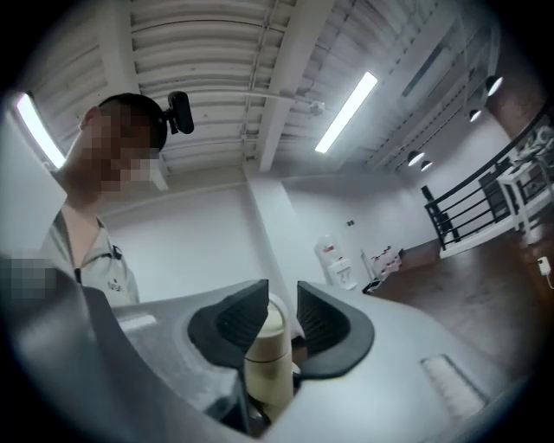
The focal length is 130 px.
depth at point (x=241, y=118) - 1.42 m
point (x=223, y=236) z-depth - 1.70 m
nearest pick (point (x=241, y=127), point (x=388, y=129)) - point (x=241, y=127)
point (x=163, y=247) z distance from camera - 1.37 m
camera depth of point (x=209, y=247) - 1.59 m
